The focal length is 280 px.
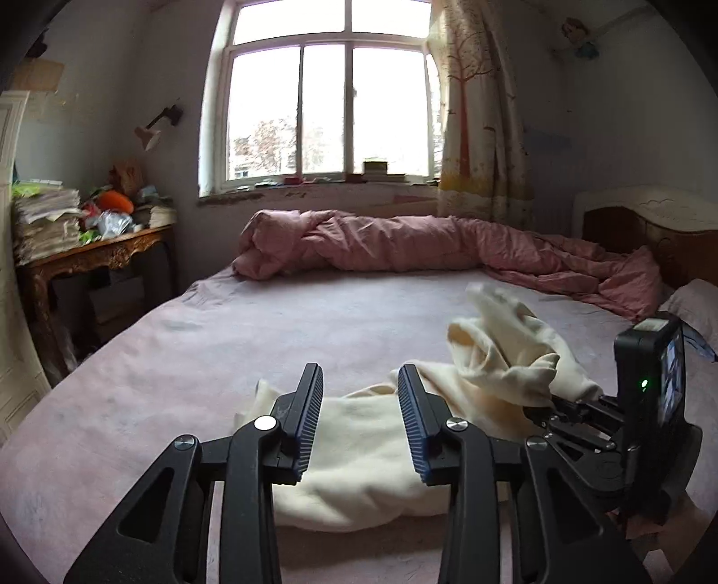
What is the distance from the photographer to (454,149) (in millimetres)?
1101

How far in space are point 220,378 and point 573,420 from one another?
18.01 inches

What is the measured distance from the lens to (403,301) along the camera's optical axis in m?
0.74

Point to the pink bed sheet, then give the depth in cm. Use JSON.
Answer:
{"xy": [225, 341], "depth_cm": 50.7}

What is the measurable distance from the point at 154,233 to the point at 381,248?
1.08 metres

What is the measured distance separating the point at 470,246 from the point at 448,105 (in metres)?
0.72

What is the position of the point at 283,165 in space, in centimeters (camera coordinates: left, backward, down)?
(40.4, -135.5, -74.3)

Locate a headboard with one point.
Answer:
(650, 225)

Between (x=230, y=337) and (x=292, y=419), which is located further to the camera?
(x=230, y=337)

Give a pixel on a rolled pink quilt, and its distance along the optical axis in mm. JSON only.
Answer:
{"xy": [404, 245], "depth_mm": 1005}

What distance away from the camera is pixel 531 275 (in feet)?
2.84

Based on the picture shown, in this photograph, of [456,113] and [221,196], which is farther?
[221,196]

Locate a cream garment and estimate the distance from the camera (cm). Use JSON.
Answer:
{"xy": [359, 453], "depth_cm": 23.2}

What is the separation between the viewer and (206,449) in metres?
0.07

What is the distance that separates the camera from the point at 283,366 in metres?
0.44

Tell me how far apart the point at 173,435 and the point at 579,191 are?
2.12 meters

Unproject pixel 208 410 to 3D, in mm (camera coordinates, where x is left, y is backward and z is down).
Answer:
(201, -313, 150)

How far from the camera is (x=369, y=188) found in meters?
1.25

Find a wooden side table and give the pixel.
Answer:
(89,255)

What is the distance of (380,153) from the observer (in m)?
1.36

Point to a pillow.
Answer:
[695, 305]

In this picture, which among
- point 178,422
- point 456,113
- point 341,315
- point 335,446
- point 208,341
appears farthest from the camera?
point 456,113

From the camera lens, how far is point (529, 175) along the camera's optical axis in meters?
1.13
